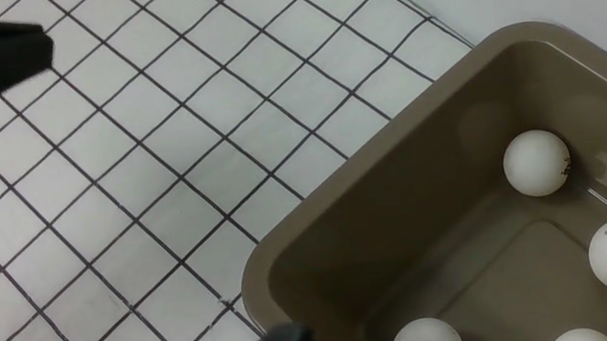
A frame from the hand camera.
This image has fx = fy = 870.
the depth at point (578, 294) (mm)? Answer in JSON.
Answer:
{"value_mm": 485}
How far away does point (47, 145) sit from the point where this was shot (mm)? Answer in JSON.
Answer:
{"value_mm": 649}
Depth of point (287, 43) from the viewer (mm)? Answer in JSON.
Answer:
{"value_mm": 641}
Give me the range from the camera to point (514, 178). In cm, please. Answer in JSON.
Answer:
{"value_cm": 50.8}
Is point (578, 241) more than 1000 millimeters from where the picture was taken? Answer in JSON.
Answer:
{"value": false}
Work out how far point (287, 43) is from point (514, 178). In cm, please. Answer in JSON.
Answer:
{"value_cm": 21.4}
